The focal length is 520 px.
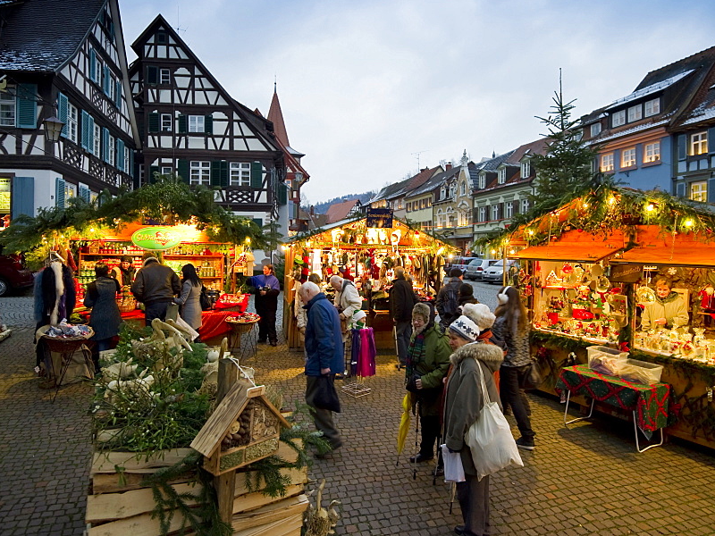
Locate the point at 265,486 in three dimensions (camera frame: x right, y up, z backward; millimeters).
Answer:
(-502, -1206, -2901)

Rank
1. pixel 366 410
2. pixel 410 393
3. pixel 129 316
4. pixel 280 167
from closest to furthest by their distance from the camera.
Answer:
pixel 410 393 < pixel 366 410 < pixel 129 316 < pixel 280 167

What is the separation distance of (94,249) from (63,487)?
6.92 metres

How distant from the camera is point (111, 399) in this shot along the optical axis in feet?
10.0

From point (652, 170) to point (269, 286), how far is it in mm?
20623

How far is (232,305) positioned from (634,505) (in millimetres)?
7433

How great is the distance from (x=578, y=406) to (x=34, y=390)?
7115 millimetres

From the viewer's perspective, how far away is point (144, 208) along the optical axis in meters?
9.49

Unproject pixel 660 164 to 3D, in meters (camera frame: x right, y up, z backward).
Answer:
(13.72, 4.68, -22.72)

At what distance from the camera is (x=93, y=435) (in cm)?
300

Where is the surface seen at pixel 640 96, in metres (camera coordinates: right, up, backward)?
(13.36, 8.12, -23.68)

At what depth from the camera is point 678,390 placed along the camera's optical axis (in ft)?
17.6

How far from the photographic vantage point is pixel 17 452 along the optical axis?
5070 millimetres

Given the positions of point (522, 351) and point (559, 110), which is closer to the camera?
point (522, 351)

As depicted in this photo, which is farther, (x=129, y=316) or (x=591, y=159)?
(x=591, y=159)

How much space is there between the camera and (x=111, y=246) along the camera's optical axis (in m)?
10.5

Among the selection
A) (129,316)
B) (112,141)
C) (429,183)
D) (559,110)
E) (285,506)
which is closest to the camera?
(285,506)

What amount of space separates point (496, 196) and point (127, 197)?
3211cm

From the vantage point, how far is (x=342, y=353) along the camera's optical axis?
5245 mm

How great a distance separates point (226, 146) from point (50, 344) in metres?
19.8

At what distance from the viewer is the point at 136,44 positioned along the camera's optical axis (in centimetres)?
2454

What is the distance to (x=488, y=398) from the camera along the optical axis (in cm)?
341

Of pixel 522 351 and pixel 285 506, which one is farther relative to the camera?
pixel 522 351
